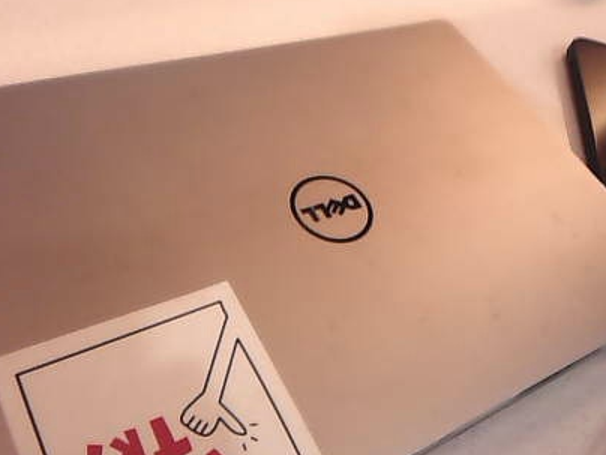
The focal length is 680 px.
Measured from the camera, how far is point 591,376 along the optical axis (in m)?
0.32

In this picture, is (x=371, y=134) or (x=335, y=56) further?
(x=335, y=56)

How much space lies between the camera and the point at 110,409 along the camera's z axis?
0.24 m

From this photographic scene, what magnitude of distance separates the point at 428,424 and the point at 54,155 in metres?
0.19

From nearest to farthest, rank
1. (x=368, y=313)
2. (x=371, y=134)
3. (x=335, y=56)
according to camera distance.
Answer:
(x=368, y=313) < (x=371, y=134) < (x=335, y=56)

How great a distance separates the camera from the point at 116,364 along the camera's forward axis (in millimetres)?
247

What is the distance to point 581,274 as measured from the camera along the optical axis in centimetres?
32.8

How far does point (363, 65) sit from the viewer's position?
389 millimetres

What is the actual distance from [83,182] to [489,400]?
0.19m

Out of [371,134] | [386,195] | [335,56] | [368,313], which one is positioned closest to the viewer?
[368,313]

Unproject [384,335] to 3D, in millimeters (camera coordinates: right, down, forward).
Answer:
(34, 45, 281)

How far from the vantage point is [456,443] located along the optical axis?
11.05 inches

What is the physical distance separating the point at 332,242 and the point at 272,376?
7.2 cm

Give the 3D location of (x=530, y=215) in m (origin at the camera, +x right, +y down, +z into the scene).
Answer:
(0.117, -0.006, 0.346)

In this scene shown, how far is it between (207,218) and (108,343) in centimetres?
7.1

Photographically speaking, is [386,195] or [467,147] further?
[467,147]

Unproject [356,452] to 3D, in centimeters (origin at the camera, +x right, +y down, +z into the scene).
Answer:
(1.9, 8.2, 24.7)

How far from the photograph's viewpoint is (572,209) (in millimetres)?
355

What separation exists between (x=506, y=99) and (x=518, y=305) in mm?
148

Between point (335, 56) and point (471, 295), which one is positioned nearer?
point (471, 295)

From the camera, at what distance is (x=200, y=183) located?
12.10 inches

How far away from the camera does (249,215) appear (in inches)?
11.93
